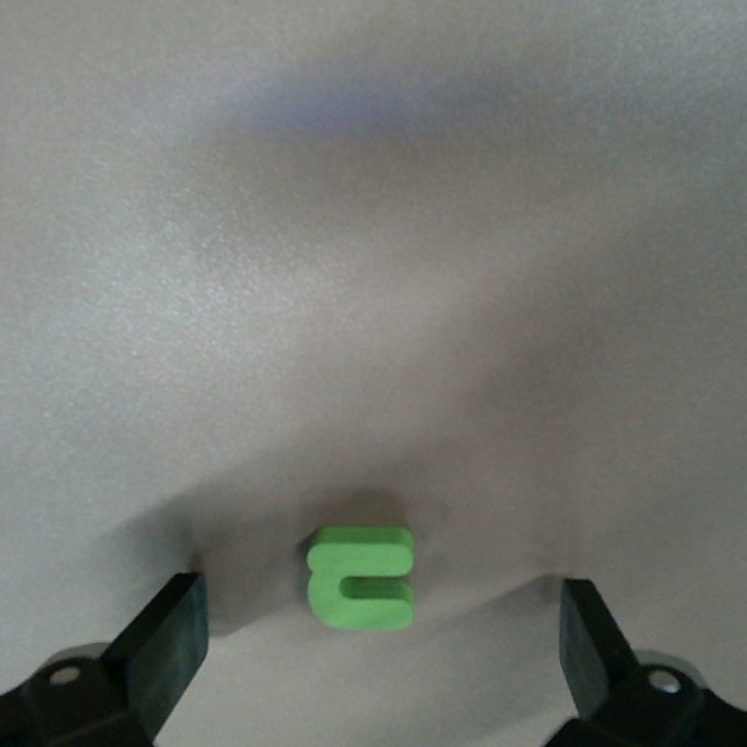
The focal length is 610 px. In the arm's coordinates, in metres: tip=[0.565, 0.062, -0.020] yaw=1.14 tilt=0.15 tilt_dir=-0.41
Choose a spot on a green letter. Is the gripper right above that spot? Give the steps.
Green letter: at (361, 578)
Going straight down, the gripper lands at: (384, 608)
Offset right in the image ≈ -0.004 m
Offset up in the image ≈ 0.018 m
Image right, in the arm's axes = (cos(yaw), sin(yaw)) = (cos(1.14), sin(1.14)) = (0.418, 0.909)
Image up, in the arm's axes = (-sin(yaw), cos(yaw)) = (-0.909, 0.418)
Move = offset right · image right + offset up · image up = -0.004 · (0.418, 0.909) + 0.018 · (-0.909, 0.418) = (-0.018, 0.004) m
New position = tip + move = (0.565, 0.062) + (-0.018, 0.004) = (0.547, 0.066) m
Length of the move = √((-0.018)² + 0.004²) = 0.018 m
Lined up (within 0.02 m)? 0.018 < 0.02, so yes
